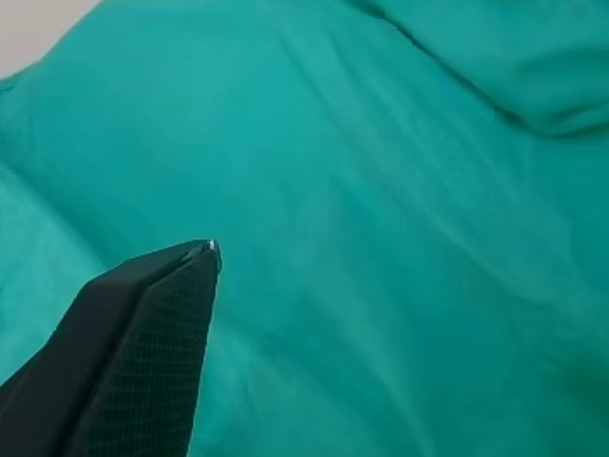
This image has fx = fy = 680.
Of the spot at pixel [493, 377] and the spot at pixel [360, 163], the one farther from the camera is the spot at pixel [360, 163].
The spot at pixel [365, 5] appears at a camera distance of 21 centimeters.
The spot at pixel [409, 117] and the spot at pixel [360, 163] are 2 centimeters apart.
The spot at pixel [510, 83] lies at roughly 18 centimeters from the camera.
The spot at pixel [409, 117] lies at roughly 19 centimeters from the camera.
